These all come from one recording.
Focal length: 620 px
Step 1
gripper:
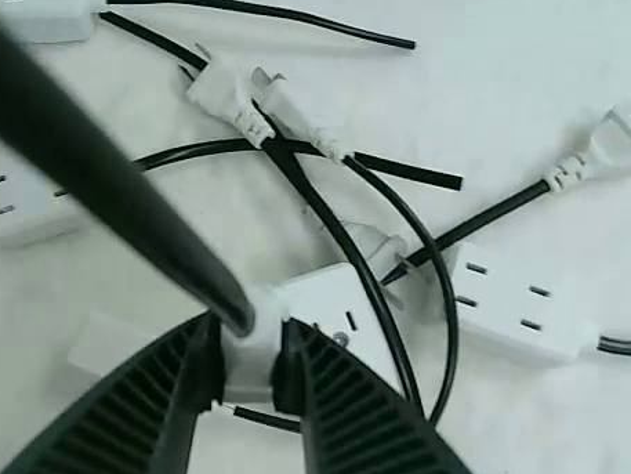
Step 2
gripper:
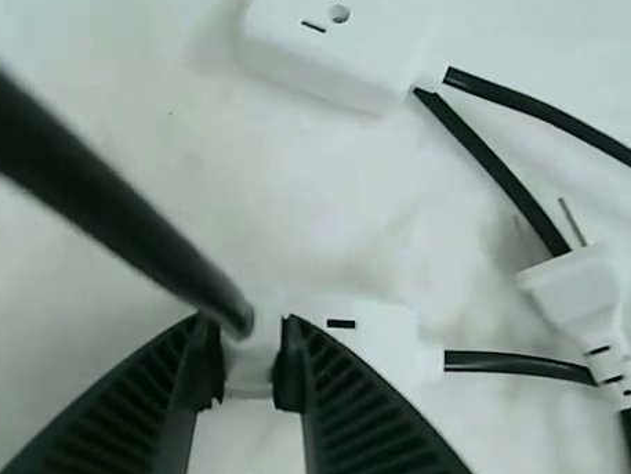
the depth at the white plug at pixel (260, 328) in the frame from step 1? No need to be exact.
0.12 meters

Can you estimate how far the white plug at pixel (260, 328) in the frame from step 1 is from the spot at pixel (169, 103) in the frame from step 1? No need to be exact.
0.16 meters

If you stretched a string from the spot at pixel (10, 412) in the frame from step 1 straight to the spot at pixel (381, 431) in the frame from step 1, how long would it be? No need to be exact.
0.17 meters

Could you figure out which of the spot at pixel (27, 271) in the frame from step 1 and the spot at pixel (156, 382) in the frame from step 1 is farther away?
the spot at pixel (27, 271) in the frame from step 1

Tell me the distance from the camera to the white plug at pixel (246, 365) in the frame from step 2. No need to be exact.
0.13 meters

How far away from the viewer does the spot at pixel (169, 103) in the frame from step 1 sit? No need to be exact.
0.25 meters

